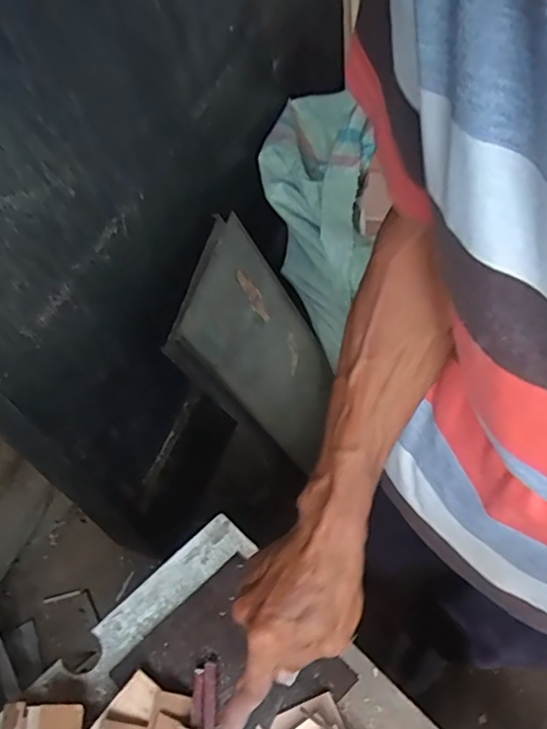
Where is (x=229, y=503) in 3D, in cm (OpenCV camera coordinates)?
(-9.7, 31.3, 125.0)

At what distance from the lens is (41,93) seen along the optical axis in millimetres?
645

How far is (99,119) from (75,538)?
0.833 m

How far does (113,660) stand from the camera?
0.570 meters

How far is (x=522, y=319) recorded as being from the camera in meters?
0.256

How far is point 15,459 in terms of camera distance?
3.641 ft

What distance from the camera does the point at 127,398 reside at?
33.57 inches

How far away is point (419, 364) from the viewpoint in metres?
0.368

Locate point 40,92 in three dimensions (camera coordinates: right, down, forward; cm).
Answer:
(-23.6, -26.9, 64.4)

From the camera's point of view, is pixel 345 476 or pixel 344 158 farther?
pixel 344 158

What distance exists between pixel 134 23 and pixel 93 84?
0.407ft

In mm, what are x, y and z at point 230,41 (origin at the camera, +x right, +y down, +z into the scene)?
(-62, -464, 934)

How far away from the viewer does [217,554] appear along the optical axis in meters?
0.630

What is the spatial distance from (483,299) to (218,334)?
0.714 metres

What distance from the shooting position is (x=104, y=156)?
2.392 ft

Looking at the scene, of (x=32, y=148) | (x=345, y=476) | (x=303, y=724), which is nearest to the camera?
(x=345, y=476)

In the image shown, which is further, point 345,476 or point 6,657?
point 6,657

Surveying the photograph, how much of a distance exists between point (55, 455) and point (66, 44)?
1.540ft

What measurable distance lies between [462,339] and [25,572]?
1.144 m

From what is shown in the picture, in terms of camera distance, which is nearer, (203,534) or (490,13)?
(490,13)

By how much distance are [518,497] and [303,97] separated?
0.964 metres

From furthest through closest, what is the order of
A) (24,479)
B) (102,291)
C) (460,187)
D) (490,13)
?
(24,479) → (102,291) → (460,187) → (490,13)

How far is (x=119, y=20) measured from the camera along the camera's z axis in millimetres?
750
